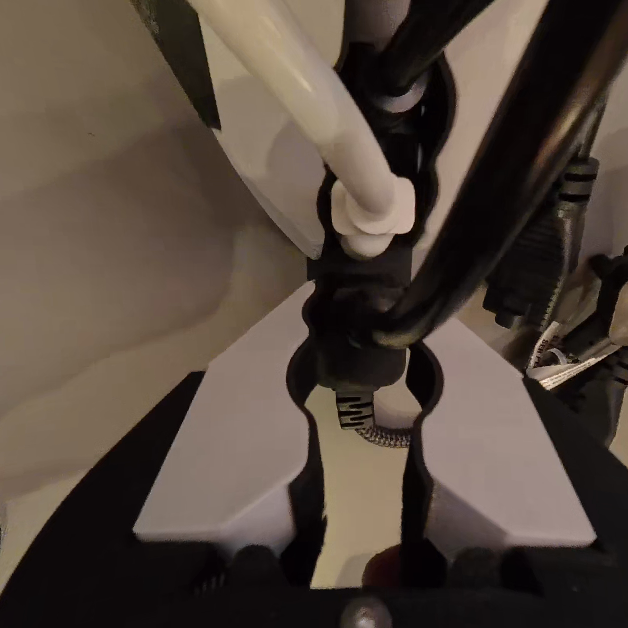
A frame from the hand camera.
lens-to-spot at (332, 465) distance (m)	0.20
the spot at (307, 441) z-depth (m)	0.08
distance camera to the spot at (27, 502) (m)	0.20
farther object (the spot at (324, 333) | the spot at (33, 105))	spot at (33, 105)
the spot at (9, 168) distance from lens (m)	0.17
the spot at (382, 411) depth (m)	0.20
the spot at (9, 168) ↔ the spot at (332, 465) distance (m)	0.17
